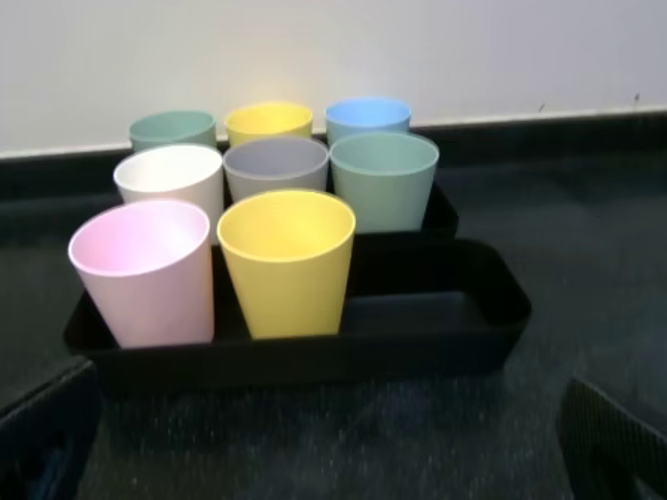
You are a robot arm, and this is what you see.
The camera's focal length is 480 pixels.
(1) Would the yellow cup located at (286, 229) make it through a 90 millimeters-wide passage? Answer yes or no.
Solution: yes
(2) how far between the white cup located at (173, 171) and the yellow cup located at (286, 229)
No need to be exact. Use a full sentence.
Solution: The white cup located at (173, 171) and the yellow cup located at (286, 229) are 120 millimeters apart.
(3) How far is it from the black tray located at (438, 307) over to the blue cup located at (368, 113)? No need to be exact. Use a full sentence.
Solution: The segment joining the black tray located at (438, 307) and the blue cup located at (368, 113) has a length of 199 millimeters.
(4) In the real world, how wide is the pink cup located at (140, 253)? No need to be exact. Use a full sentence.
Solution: The pink cup located at (140, 253) has a width of 65 millimeters.
